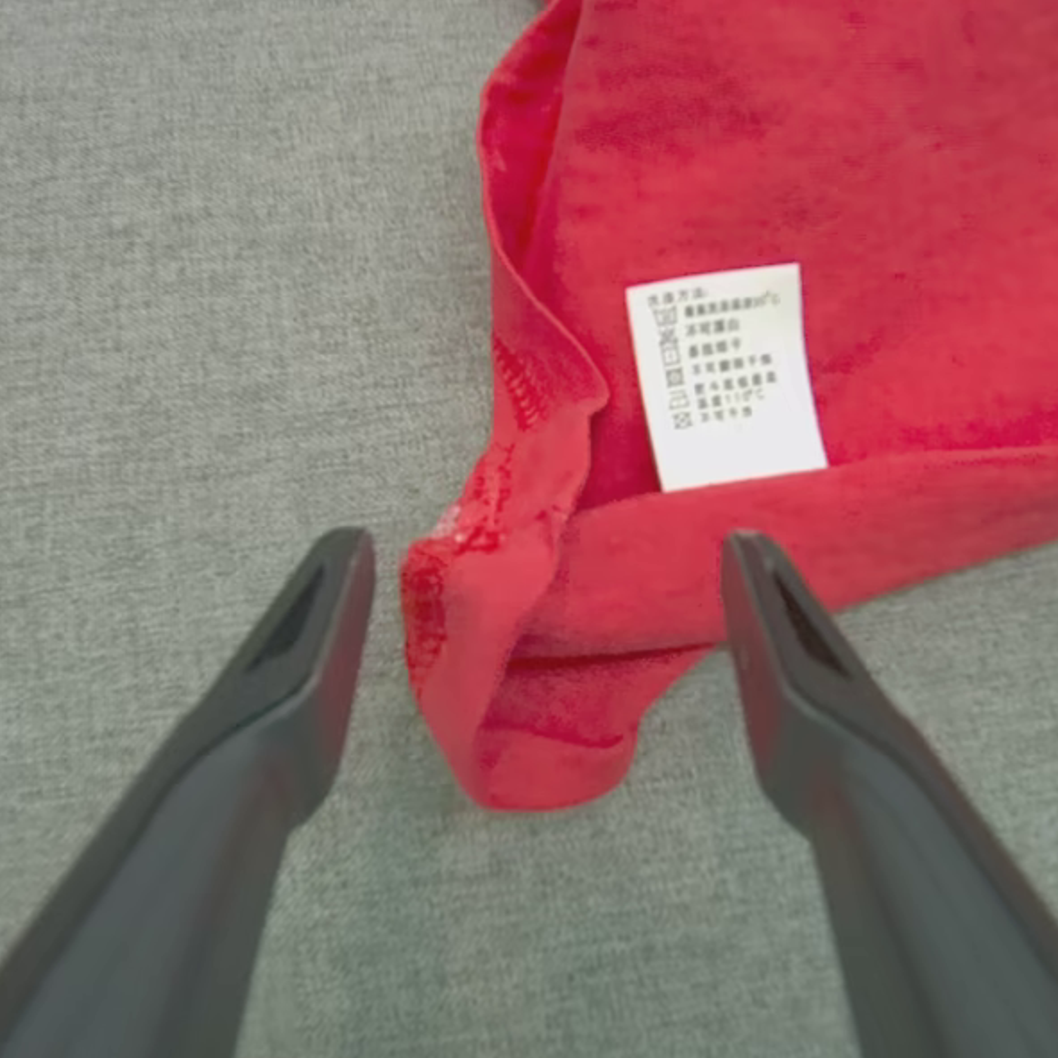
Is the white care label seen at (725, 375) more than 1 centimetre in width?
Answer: Yes.
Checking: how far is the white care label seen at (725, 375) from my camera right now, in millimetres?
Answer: 132 millimetres.
